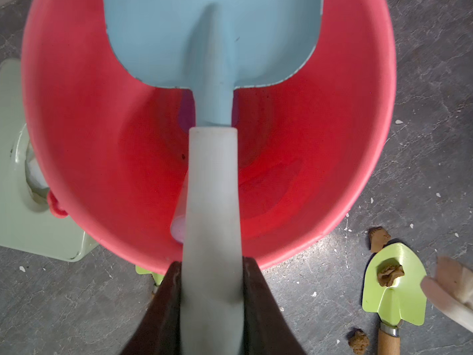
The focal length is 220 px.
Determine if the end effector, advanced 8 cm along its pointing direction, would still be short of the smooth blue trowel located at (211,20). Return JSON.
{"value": false}
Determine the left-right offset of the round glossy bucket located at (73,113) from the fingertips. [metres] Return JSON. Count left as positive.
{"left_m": 0.091}
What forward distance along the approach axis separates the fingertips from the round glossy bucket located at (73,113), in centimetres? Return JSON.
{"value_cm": 7.9}
